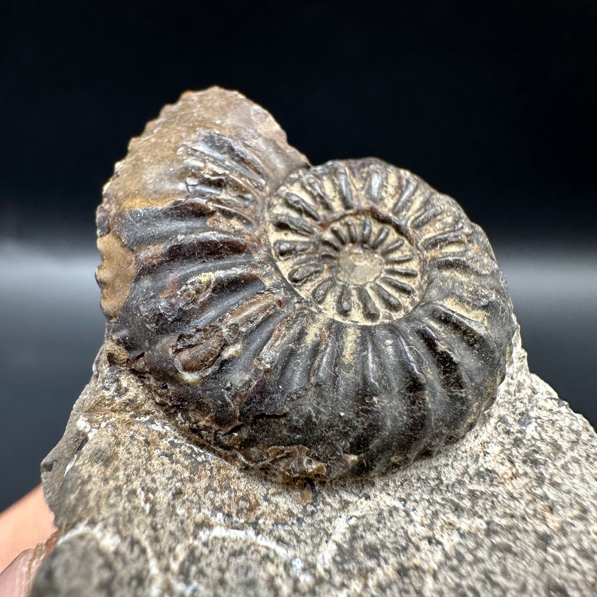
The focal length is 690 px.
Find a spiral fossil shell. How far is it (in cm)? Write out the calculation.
Location: (297, 296)
Edges: (109, 183), (485, 407)
Size in pixels = sqrt((485 - 109)**2 + (407 - 183)**2) = 438 px
Real size ~ 4.5 cm
Depth = focal length * real size / size in pixels = 690 * 4.5 / 438 = 7.1 cm
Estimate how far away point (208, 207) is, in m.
0.071
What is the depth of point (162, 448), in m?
0.072
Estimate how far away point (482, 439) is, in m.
0.081
